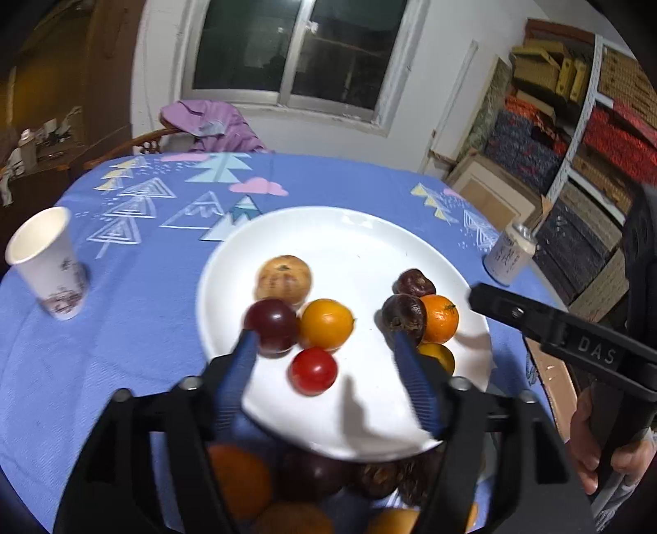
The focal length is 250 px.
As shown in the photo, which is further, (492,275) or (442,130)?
(442,130)

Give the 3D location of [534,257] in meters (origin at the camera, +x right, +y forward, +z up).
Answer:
(1.070, 0.953, 0.067)

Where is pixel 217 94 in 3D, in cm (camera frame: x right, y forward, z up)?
(-56.6, 100.3, 93.1)

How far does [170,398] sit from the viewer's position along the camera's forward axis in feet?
0.200

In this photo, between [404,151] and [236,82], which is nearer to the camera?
[236,82]

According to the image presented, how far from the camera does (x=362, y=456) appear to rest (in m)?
0.107

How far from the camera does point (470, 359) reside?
0.189 metres

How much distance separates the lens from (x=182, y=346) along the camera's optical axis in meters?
0.164

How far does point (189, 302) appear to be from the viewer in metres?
0.194

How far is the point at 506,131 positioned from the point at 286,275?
1664 millimetres

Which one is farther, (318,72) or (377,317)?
(318,72)

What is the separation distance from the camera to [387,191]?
0.453 meters

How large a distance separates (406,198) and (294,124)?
0.951 meters

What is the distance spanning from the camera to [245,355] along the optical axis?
9.3 cm

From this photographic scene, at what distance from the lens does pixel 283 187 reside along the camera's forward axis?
372mm

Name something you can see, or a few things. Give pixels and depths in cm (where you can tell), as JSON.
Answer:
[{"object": "white plate", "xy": [349, 246], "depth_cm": 28.5}, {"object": "yellow-orange fruit", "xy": [326, 324], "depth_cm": 16.4}, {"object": "paper cup", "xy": [47, 263]}, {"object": "dark red plum", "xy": [270, 326], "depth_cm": 15.1}, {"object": "small red fruit", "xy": [313, 369], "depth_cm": 14.4}]

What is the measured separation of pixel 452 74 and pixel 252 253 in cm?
152.9
